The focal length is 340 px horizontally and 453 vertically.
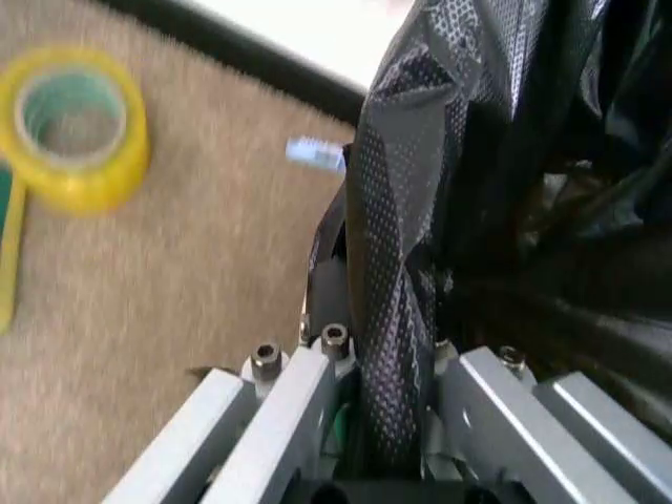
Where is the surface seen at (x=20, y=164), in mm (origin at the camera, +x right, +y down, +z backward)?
(-280, -60, -301)

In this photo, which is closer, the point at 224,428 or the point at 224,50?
the point at 224,428

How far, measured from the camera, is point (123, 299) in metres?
0.335

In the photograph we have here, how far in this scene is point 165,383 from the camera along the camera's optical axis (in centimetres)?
32.7

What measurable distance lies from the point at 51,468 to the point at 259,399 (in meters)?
0.303

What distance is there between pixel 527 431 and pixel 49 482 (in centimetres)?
35.7

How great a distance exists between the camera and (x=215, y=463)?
2.83 inches

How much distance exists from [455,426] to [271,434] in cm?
4.9

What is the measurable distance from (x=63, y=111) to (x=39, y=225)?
0.313ft

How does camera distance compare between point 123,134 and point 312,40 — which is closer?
point 123,134

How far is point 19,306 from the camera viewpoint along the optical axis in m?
0.303

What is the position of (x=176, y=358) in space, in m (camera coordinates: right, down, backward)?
(-0.156, 0.078, -0.338)

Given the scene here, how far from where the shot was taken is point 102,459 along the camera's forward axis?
0.290m

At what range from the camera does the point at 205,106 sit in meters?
0.420

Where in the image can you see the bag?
(404,273)

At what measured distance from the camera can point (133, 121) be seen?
0.344 m

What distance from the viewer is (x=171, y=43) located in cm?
42.2

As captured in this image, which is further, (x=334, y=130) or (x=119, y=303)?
(x=334, y=130)
